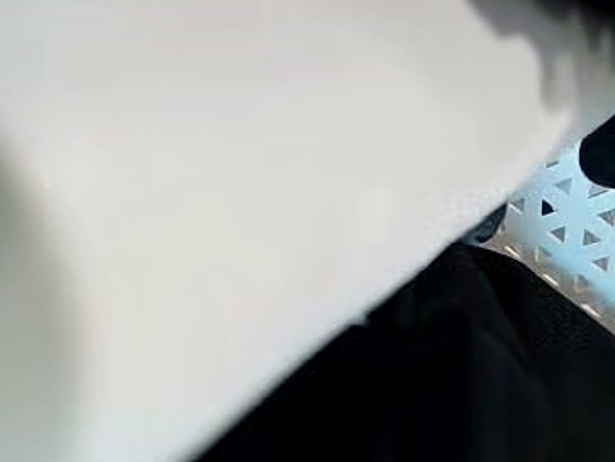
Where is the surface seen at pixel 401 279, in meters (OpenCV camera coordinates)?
(0.013, 0.007, 0.073)

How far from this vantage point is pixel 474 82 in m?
0.067

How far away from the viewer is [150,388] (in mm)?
56

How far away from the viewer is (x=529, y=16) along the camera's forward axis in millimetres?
67

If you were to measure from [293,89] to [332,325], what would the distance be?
3.0 centimetres

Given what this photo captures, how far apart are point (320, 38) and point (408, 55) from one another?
12 mm

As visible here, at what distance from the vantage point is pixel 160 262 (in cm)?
5.3

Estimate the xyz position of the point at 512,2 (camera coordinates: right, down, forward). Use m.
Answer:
(0.027, -0.031, 0.066)

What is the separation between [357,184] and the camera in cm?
6.3

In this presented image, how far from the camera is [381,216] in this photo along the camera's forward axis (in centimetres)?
6.5

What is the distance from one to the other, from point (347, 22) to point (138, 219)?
31 mm

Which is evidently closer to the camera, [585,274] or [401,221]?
[401,221]

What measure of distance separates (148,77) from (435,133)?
35 mm

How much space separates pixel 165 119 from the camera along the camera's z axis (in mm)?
51

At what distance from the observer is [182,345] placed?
0.057 m

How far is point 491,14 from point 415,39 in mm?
13

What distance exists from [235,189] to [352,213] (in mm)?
15

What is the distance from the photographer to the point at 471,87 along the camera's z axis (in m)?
0.067

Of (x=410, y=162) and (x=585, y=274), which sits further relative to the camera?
(x=585, y=274)

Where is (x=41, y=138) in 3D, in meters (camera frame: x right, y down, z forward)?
(-0.021, -0.008, 0.047)

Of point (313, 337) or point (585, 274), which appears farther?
point (585, 274)
